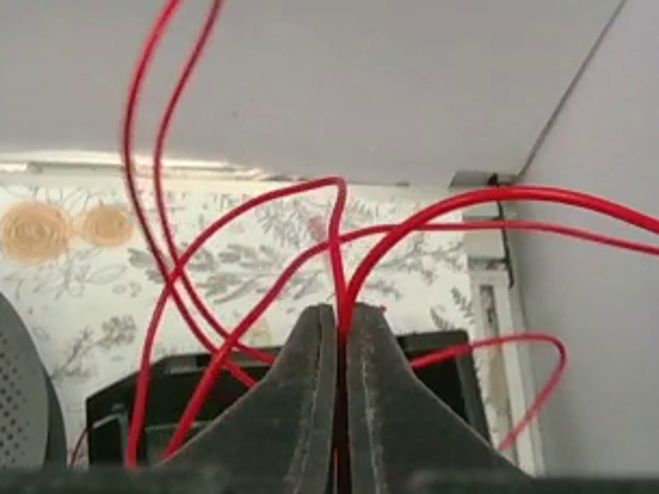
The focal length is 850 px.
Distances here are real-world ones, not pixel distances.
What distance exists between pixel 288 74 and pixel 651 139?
189mm

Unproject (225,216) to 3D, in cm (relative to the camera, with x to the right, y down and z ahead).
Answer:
(-6.0, -1.8, 49.6)

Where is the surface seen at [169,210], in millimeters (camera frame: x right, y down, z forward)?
(-94, -22, 501)

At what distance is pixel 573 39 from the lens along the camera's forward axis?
1.437 feet

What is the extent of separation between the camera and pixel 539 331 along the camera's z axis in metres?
0.516

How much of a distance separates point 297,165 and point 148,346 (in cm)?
14.9

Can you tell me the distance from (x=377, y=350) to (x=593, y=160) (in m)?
0.363

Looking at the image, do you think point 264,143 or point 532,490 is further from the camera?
point 264,143

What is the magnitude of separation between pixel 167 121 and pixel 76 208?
7.2 centimetres

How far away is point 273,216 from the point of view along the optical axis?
50.8 centimetres

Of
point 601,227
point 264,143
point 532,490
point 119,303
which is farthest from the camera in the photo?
point 264,143

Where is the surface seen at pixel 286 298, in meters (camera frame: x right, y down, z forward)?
(-0.024, 0.029, 0.486)

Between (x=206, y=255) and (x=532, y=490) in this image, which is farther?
(x=206, y=255)

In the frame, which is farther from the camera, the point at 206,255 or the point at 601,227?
the point at 206,255

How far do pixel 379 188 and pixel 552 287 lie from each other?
12.3 centimetres

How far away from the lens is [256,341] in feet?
1.545

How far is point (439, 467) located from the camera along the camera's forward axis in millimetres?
81

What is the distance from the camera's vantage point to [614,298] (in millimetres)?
427

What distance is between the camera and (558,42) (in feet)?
1.436

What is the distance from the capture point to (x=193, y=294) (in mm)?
469

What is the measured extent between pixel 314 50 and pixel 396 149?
0.349 feet

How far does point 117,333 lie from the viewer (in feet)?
1.518

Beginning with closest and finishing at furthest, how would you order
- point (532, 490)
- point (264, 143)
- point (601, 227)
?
point (532, 490) < point (601, 227) < point (264, 143)
